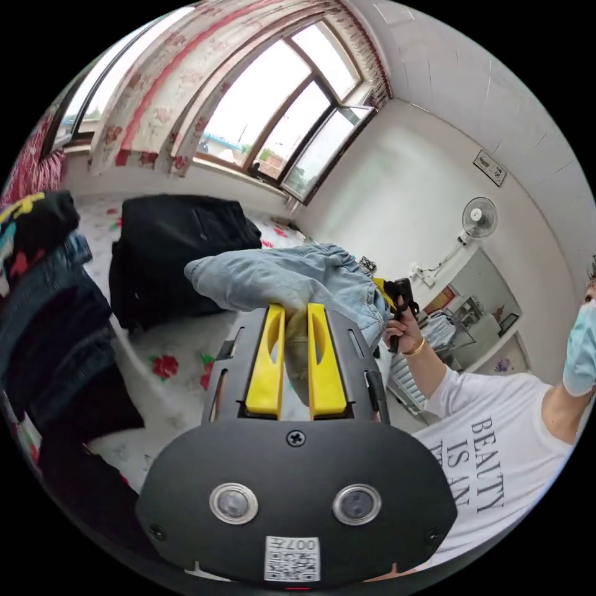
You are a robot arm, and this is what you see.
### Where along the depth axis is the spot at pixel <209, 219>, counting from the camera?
32.0cm.

